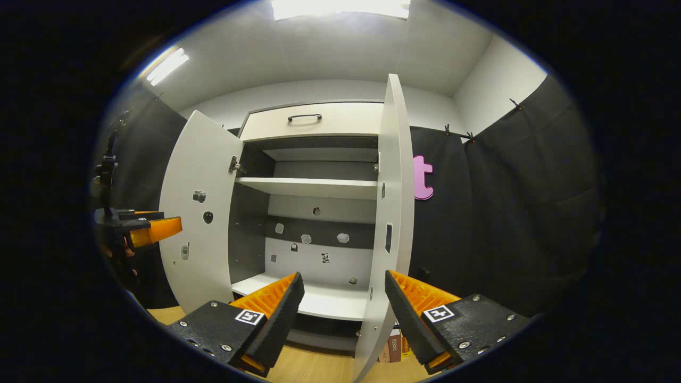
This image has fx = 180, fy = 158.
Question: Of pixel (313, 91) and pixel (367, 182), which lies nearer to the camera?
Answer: In the depth comparison of pixel (313, 91) and pixel (367, 182), the closer one is pixel (367, 182).

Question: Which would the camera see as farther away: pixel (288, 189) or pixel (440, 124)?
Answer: For pixel (288, 189) versus pixel (440, 124), the deeper object is pixel (440, 124).

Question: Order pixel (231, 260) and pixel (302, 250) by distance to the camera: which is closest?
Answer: Weighing pixel (231, 260) against pixel (302, 250) for camera distance, the nearer is pixel (231, 260).

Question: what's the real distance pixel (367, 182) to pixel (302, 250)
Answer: The vector from pixel (367, 182) to pixel (302, 250) has a length of 40.0 centimetres.

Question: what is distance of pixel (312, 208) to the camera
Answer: The camera sees pixel (312, 208) at a depth of 62.0 centimetres.

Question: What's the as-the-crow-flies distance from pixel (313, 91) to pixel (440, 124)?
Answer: Straight-line distance, pixel (313, 91) to pixel (440, 124): 139.4 centimetres.

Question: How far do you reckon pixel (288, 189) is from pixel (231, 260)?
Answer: The distance from pixel (288, 189) to pixel (231, 260) is 33.3 centimetres.

